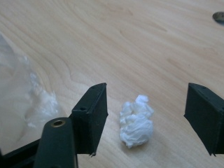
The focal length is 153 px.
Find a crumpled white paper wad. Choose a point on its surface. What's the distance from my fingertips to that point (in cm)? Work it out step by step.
Where the fingertips would meet: pixel (146, 92), depth ≈ 11.2 cm
Crumpled white paper wad: pixel (136, 121), depth ≈ 12.9 cm
Forward = object depth - fingertip depth = 12.9 - 11.2 = 1.7 cm
Right of the fingertips ≈ -0.7 cm
Down from the fingertips ≈ 2.5 cm
Straight-line distance = √(forward² + right² + down²) = √(1.7² + (-0.7)² + 2.5²) = 3.1 cm
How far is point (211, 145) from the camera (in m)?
0.077
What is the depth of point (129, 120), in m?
0.131
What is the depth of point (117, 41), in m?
0.229
